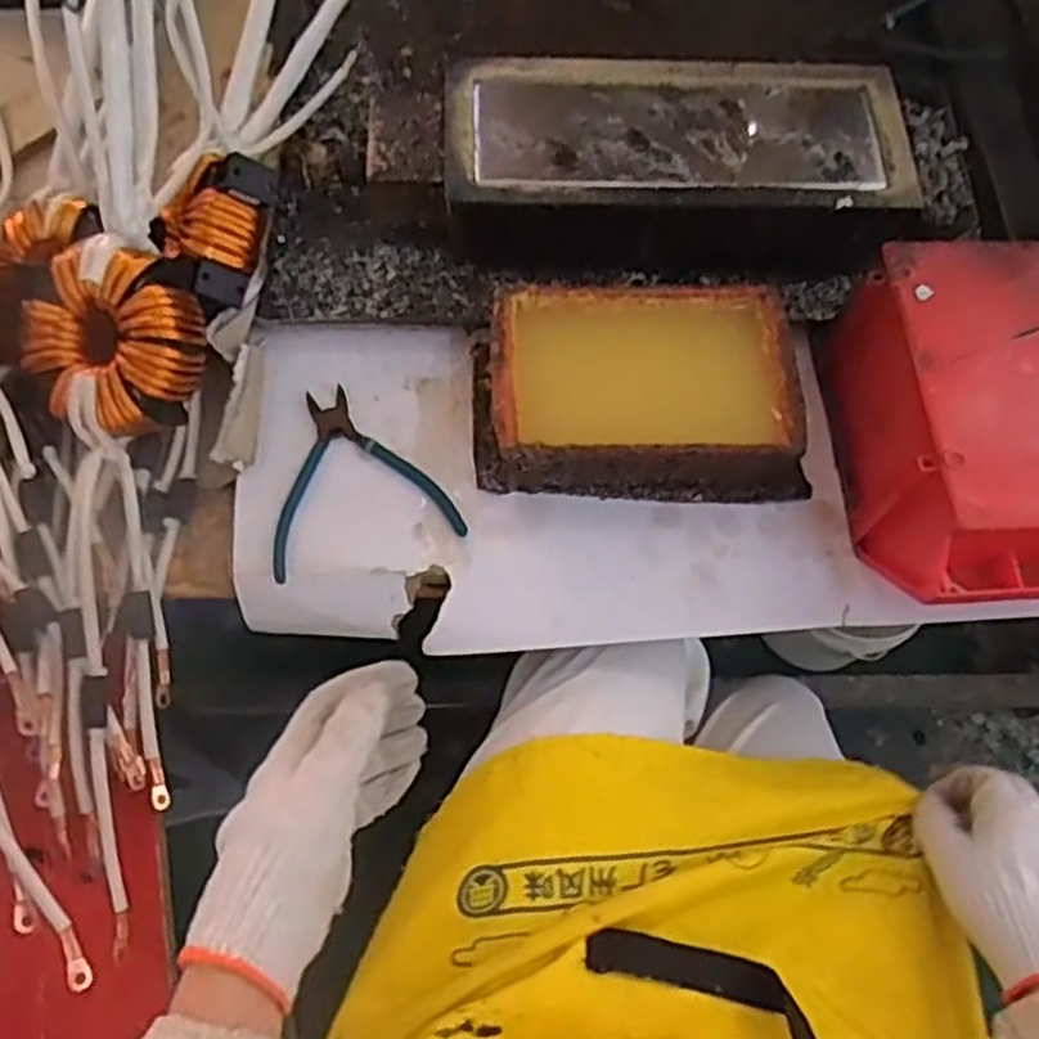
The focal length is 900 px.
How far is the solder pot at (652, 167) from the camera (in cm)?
69.8
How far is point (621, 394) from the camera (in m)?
0.594
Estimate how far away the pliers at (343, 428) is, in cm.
62.3
